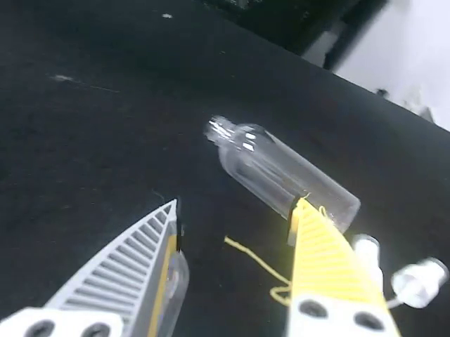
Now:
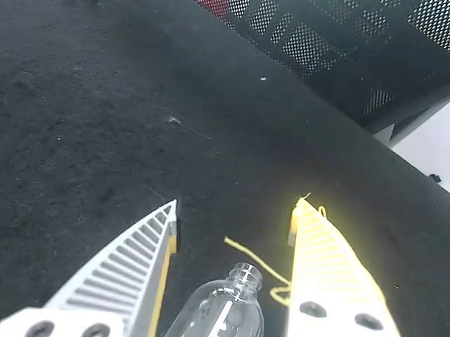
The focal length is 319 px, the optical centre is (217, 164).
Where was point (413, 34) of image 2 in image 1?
out of view
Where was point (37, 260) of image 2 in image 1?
out of view
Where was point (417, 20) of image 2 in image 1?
out of view
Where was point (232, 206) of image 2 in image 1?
[148, 157]
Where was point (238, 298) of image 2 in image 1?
hidden
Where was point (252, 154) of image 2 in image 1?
[165, 101]
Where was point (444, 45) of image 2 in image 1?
out of view
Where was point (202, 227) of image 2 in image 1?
[116, 184]
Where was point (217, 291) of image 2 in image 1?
hidden
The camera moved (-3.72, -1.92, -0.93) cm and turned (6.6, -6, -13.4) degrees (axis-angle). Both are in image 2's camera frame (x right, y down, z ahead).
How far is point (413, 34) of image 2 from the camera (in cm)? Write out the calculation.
Same point in image 1: out of view, so can't triangulate
Depth ≈ 35.9 cm
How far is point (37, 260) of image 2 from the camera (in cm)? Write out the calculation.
Same point in image 1: out of view, so can't triangulate
Depth ≈ 16.9 cm
